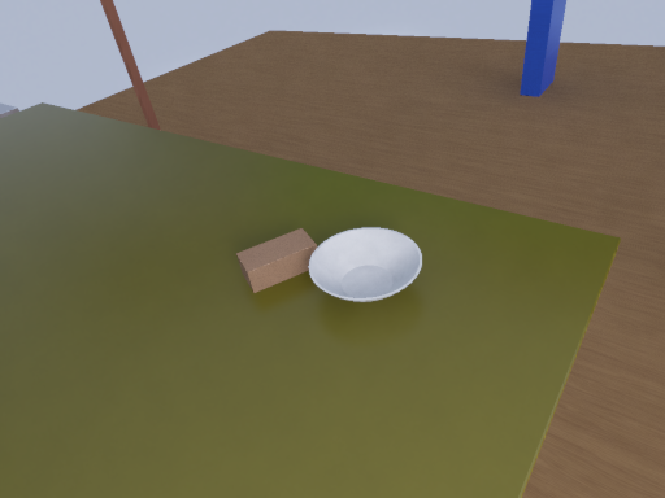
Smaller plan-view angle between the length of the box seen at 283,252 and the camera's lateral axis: 27°
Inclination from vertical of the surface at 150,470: 90°
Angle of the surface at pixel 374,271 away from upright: 88°
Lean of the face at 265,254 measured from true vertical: 90°
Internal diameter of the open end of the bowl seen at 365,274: 6.5 in
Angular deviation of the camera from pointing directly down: 53°
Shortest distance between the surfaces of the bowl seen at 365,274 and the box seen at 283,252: 0.4 in
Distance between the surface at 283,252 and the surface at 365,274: 5.4 in
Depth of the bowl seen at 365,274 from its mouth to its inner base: 1.7 in
